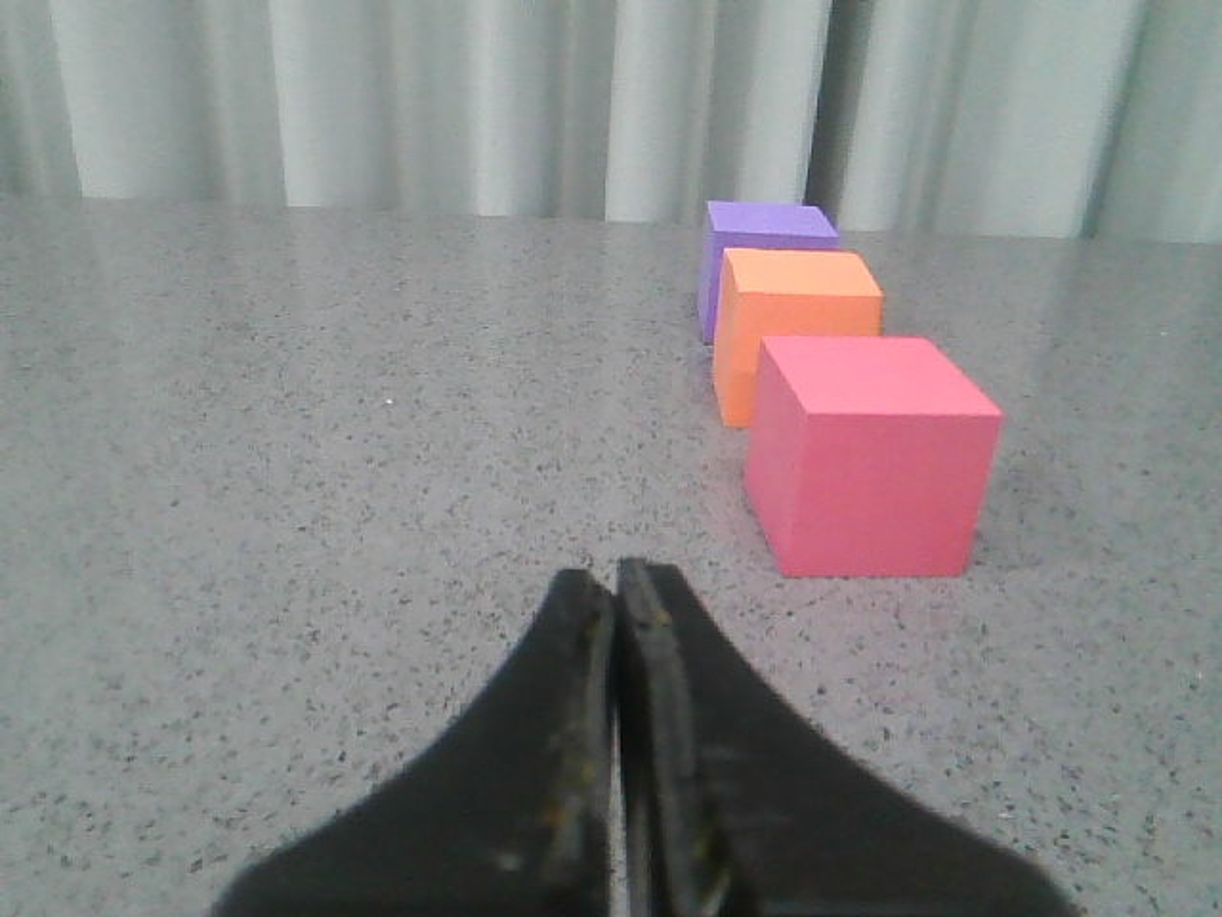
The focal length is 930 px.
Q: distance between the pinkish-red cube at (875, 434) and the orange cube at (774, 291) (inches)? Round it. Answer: About 4 in
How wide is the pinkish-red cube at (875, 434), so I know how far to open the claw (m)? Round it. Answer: About 0.08 m
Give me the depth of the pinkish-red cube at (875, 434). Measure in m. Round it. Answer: About 0.28 m
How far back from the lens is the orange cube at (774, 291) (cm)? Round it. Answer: About 37 cm
